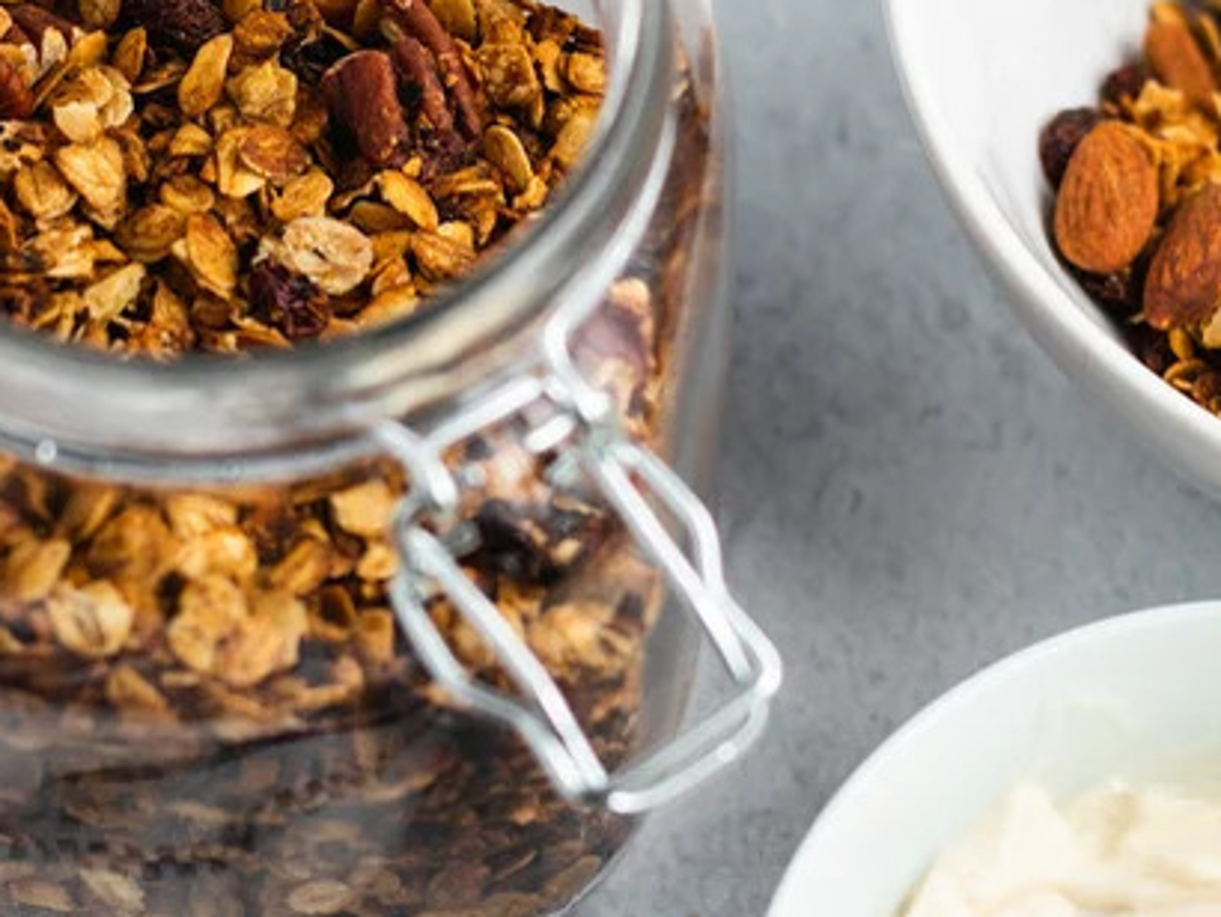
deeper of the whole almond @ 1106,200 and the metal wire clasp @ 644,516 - The whole almond
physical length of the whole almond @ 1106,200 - 2.1 cm
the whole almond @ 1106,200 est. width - 1.3 cm
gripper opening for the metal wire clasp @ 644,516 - 3.7 cm
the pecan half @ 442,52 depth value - 57.2 cm
